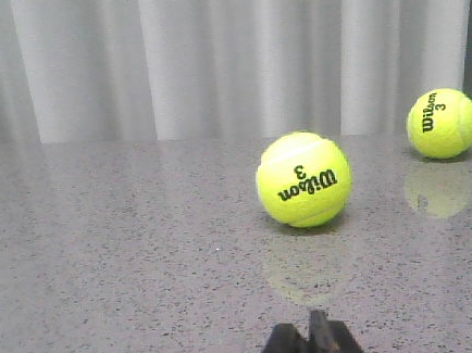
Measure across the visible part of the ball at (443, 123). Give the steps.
Real span ~ 6.6 cm
Endpoints: (443, 88), (443, 158)
Span in the image = 158 - 88 = 70 px
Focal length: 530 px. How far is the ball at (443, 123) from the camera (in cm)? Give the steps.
Distance from the camera = focal length * real span / span in the image = 530 * 6.6 / 70 = 50.0 cm
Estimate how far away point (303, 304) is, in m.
0.29
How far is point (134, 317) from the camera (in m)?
0.29
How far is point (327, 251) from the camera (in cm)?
35.5
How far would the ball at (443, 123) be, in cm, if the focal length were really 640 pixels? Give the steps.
Distance from the camera = focal length * real span / span in the image = 640 * 6.6 / 70 = 60.3 cm
